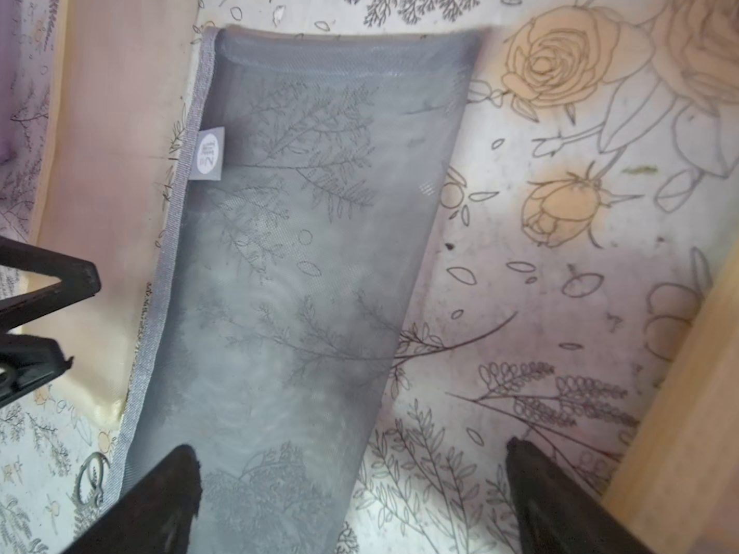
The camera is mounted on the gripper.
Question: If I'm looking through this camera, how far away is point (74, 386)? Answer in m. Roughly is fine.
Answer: approx. 0.20 metres

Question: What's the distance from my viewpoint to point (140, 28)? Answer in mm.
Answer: approx. 177 millimetres

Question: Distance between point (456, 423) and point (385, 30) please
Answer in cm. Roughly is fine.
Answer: approx. 13 centimetres

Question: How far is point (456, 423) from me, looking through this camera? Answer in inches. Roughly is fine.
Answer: approx. 4 inches

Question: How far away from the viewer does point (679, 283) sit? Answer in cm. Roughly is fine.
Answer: approx. 9 centimetres

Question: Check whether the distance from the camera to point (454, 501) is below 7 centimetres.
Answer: no

